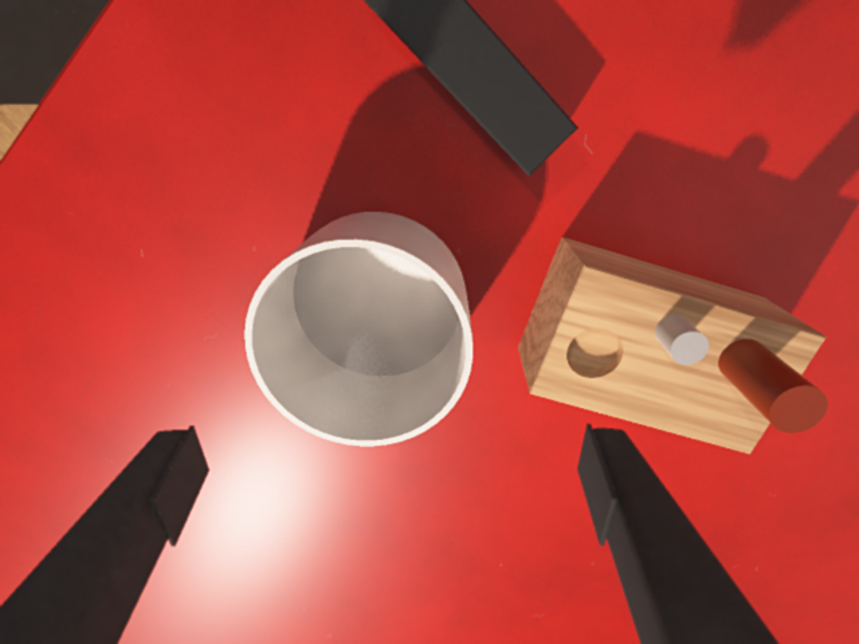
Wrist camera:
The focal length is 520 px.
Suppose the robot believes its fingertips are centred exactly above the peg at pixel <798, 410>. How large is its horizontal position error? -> Approximately 10.9cm.
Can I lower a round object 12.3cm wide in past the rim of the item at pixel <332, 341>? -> No.
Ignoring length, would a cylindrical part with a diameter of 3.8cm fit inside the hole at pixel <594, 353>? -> No.
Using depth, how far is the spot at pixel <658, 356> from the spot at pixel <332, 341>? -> Approximately 12.2cm.
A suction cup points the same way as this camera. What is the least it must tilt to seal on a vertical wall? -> Approximately 67°.
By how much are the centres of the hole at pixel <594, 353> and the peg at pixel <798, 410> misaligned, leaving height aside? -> Approximately 4.8cm.
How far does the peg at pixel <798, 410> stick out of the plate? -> Approximately 3.0cm.
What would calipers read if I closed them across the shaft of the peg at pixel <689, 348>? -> Approximately 1.1cm.
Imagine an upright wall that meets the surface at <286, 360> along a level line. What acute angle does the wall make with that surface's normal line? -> Approximately 89°.
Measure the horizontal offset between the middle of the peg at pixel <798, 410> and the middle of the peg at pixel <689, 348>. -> Approximately 2.6cm.
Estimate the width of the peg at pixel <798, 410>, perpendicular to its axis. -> Approximately 1.5cm.
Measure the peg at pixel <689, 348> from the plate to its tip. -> Approximately 1.3cm.
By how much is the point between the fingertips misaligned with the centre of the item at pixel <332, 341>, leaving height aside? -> Approximately 1.5cm.
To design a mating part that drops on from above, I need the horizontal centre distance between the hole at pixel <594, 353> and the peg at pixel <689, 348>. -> Approximately 2.5cm.
